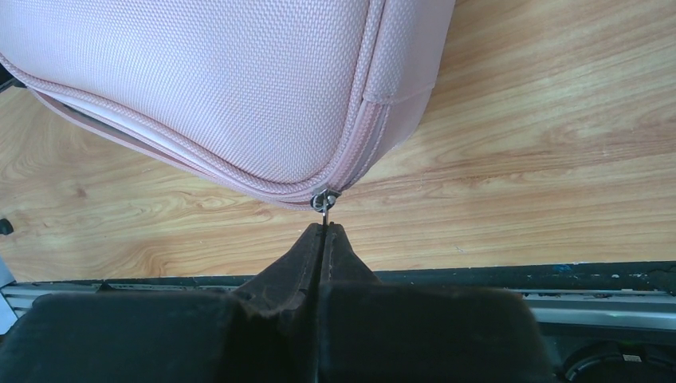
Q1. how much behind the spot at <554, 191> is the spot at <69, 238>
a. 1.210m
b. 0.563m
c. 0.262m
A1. c

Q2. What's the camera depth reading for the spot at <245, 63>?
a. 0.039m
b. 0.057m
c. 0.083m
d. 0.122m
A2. d

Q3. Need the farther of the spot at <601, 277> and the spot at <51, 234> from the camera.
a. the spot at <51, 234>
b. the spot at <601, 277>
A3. a

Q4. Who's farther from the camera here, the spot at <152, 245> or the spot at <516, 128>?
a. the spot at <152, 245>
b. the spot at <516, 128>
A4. a

